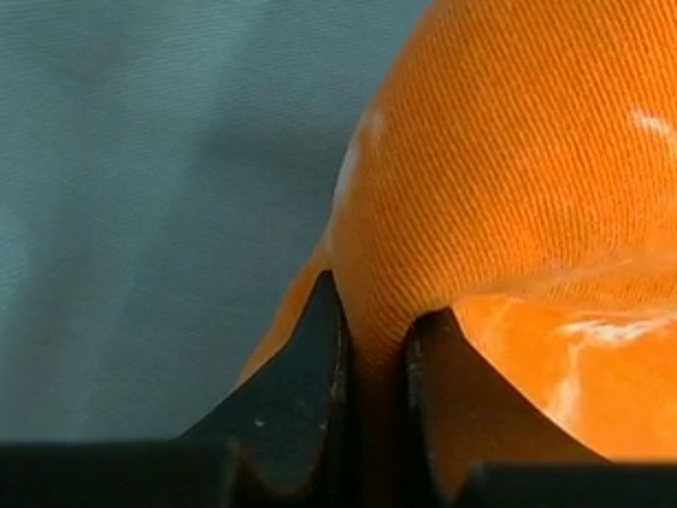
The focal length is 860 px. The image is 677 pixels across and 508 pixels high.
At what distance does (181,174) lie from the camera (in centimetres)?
23.5

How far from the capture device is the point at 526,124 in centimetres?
10.9

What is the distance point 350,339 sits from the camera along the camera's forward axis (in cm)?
11.2

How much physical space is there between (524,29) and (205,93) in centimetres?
13.9

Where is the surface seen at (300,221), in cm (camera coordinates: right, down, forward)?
(-1.0, -0.9, 24.1)

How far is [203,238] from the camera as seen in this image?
0.24 m

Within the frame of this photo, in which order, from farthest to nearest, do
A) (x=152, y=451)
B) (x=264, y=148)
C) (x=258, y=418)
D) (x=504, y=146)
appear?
(x=264, y=148) → (x=504, y=146) → (x=258, y=418) → (x=152, y=451)

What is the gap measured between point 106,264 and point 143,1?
7.2 cm

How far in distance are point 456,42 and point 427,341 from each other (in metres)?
0.04

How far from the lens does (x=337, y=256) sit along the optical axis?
11.9 centimetres

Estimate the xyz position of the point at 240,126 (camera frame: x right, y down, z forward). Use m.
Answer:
(-0.027, -0.035, 0.238)

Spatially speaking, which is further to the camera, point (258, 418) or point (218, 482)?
point (258, 418)

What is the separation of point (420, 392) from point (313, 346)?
20 mm

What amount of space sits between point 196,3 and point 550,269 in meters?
0.16

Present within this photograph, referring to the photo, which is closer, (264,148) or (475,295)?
(475,295)

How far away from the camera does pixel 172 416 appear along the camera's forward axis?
229mm

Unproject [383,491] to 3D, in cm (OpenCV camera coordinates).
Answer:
(0.6, 2.9, 10.8)

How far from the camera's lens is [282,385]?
96 mm

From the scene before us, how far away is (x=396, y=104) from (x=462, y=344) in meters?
0.03

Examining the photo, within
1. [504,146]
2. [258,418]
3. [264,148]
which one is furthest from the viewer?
[264,148]

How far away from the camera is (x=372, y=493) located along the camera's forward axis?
8.8cm

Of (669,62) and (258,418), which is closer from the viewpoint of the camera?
(258,418)

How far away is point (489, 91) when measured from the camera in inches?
4.35
